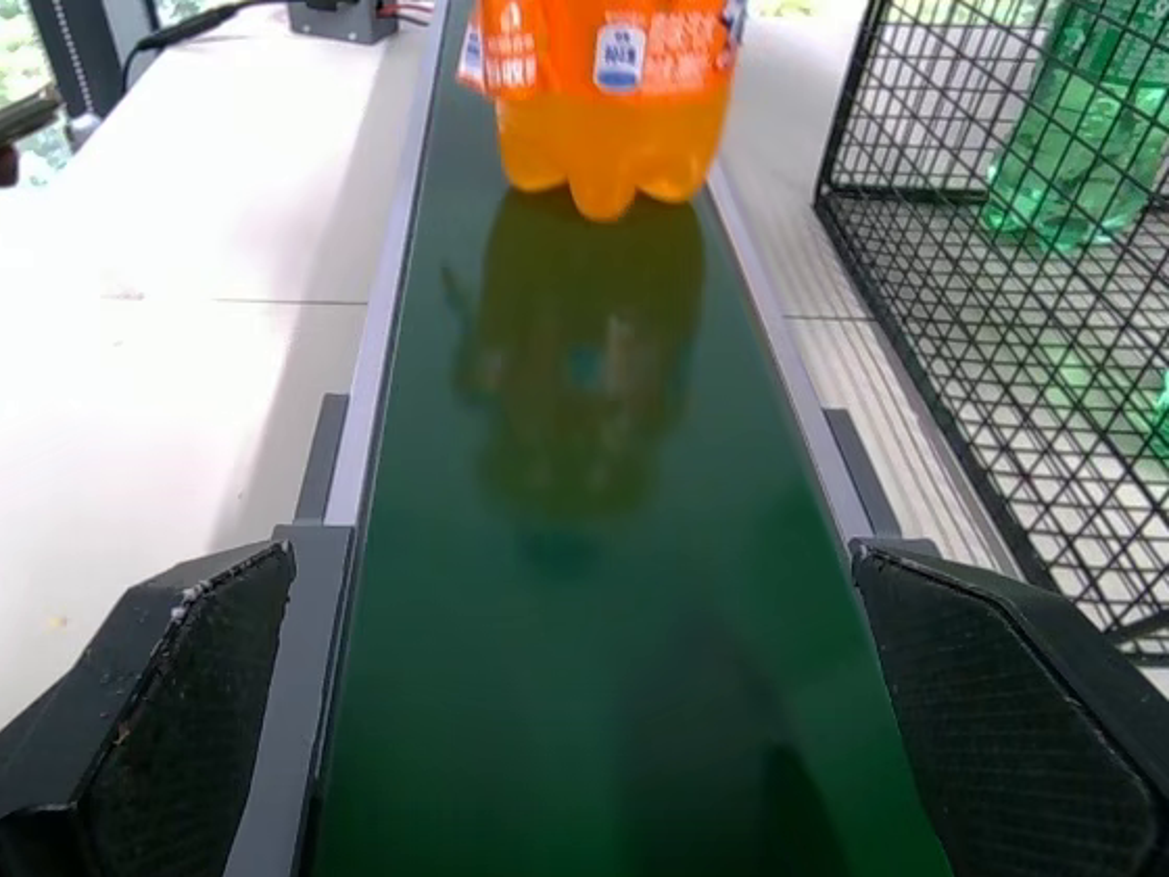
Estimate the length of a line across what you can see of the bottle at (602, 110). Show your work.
Physical span ≈ 6.1 cm
Endpoints: (495, 110), (725, 110)
Span in the image = 725 - 495 = 230 px
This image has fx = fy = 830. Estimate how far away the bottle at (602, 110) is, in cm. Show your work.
Depth = focal length × physical span / span in the image = 830 × 6.1 / 230 = 22.0 cm
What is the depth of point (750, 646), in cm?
12.5
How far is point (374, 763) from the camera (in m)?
0.111
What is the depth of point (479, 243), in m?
0.215
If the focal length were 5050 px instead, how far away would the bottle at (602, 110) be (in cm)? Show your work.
Depth = focal length × physical span / span in the image = 5050 × 6.1 / 230 = 133.9 cm
